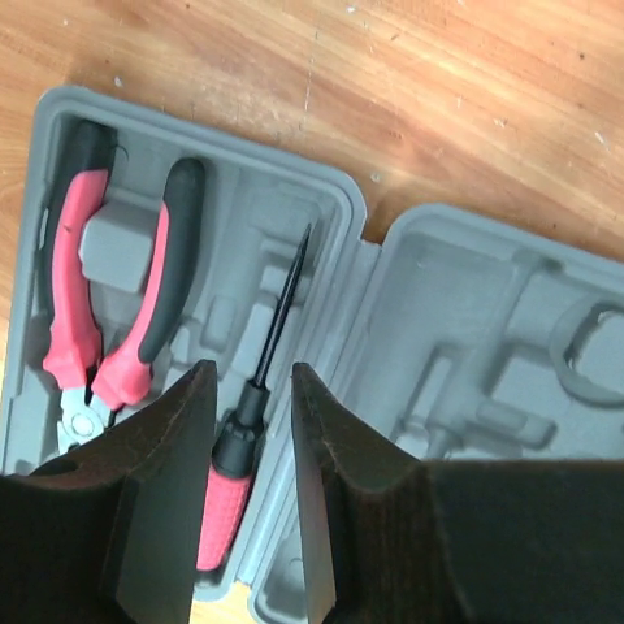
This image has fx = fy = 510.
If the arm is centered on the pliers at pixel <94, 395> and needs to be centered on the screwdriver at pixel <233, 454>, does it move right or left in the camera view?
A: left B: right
B: right
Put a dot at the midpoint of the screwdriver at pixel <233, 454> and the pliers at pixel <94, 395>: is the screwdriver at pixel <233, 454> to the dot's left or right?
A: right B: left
A: right
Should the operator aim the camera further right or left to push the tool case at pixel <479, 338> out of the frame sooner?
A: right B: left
B: left
